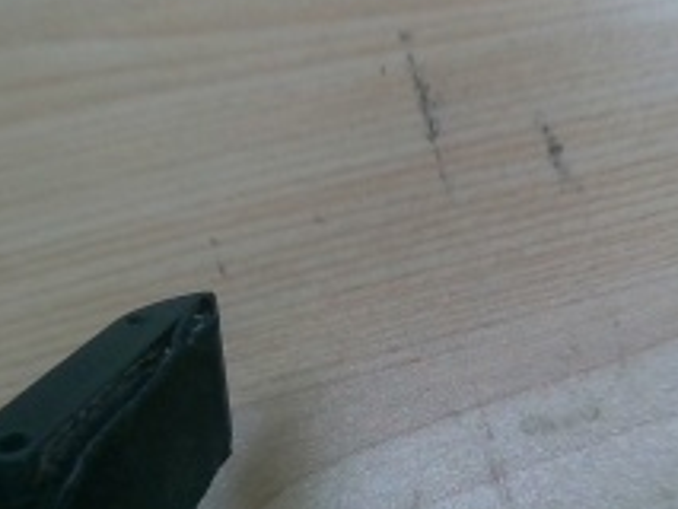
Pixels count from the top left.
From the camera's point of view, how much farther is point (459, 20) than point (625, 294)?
around 38 millimeters

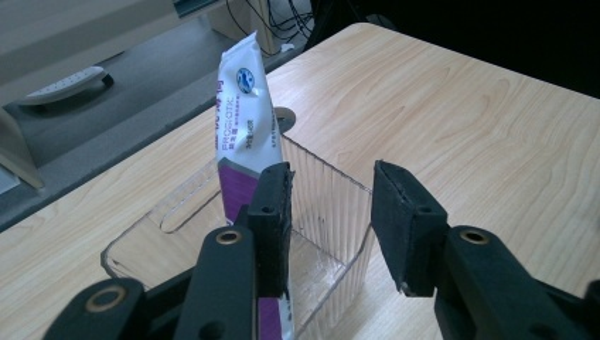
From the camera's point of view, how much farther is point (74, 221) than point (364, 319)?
around 86 millimeters

